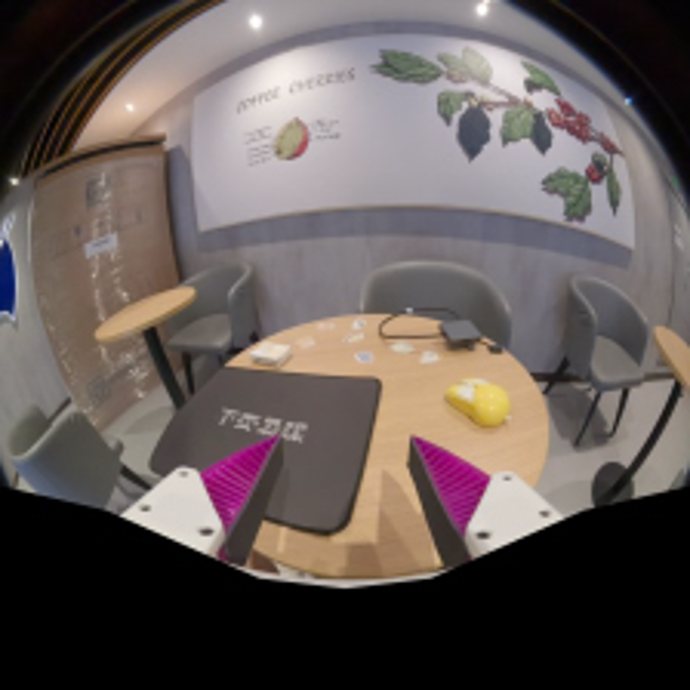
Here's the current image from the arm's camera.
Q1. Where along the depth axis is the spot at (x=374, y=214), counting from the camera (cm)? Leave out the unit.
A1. 132

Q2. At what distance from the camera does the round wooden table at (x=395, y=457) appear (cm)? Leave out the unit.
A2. 29

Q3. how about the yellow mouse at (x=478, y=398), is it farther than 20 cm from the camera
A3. Yep.

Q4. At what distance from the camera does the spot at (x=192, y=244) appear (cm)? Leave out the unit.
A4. 172

